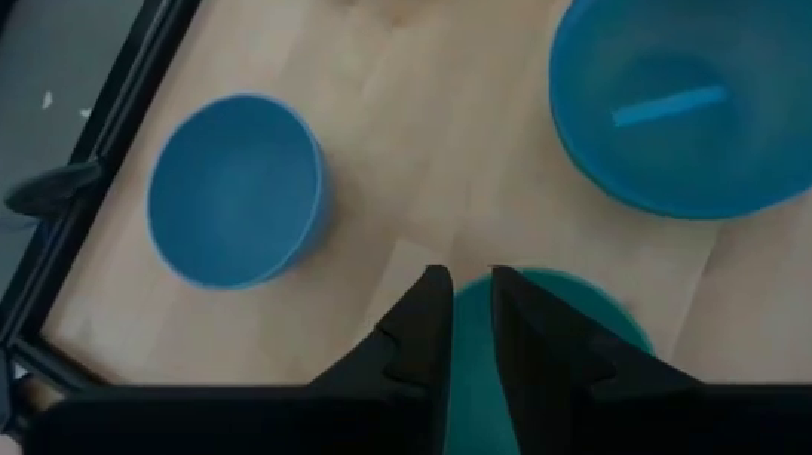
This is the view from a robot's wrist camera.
Operator: Give the along-axis distance from the fingertip plane to the teal bowl near (475, 380). Round it. Say it as you would aloud.
Robot: Seventeen centimetres
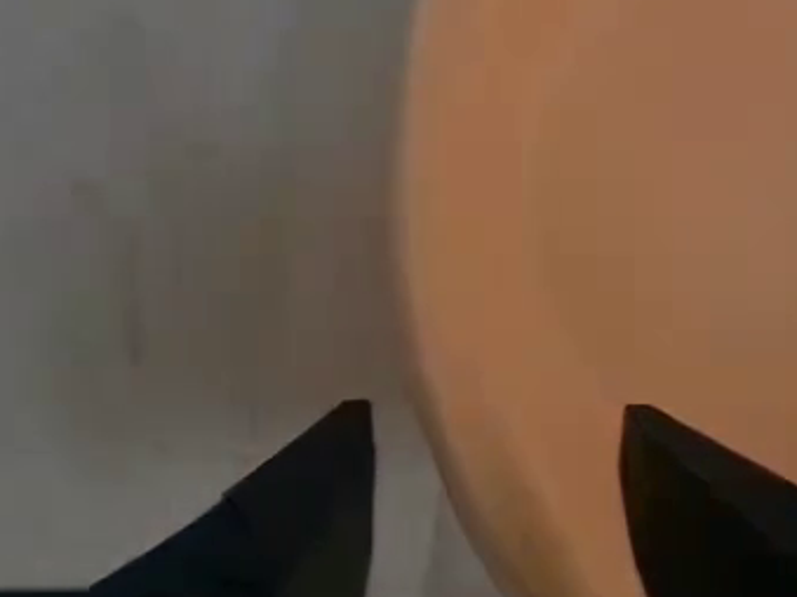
Operator: Give the along-axis distance from the fingertip plane to the larger orange bowl near (762, 231). Round it. Say it as you would aloud.
Robot: Five centimetres
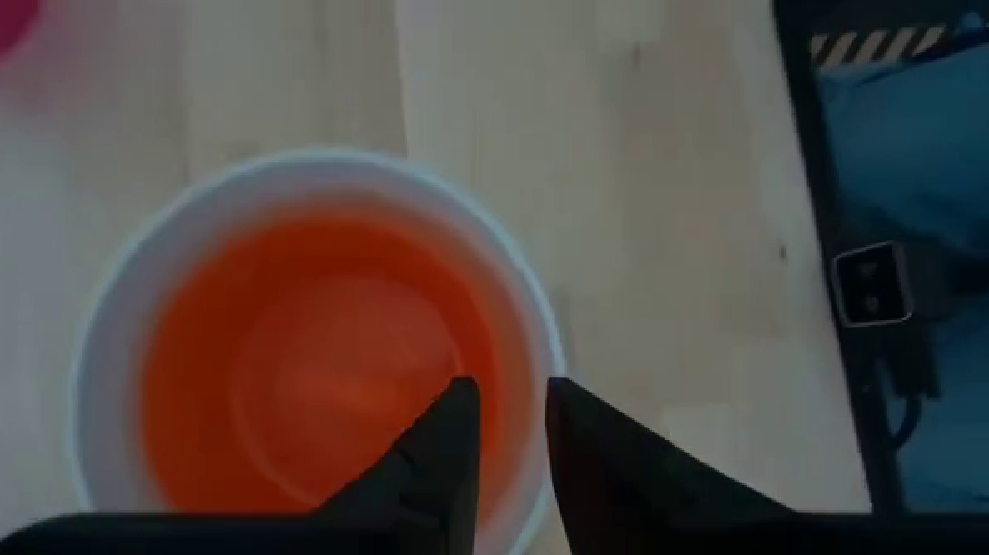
Operator: Give the along-axis distance from the fingertip plane to the white bowl near (99, 334). Round it. Say it as you would aloud.
Robot: Six centimetres
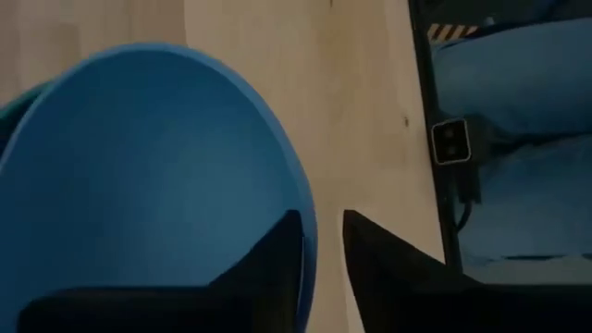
Operator: Give the along-axis distance from the fingertip plane to the blue bowl near (139, 176). Round it. Say it as you would aloud.
Robot: Five centimetres
